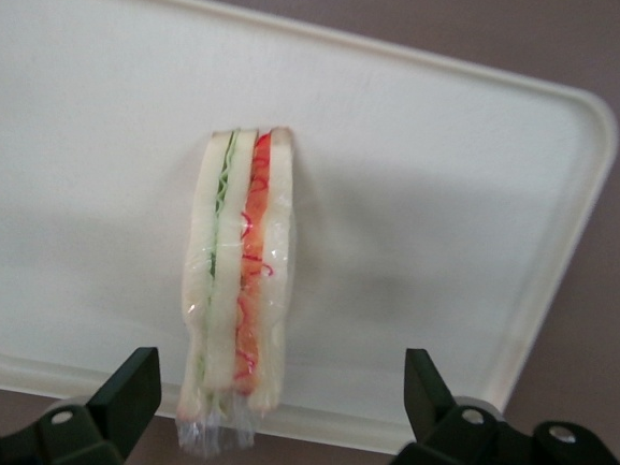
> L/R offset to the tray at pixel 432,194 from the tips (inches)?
Looks like 3.3 inches right.
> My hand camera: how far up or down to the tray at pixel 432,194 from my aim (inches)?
Just 2.1 inches up.
